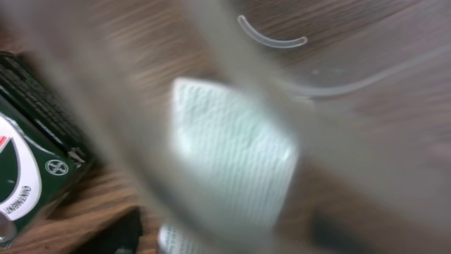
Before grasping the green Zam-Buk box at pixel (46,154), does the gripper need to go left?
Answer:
yes
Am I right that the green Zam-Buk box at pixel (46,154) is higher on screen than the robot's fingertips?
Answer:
yes
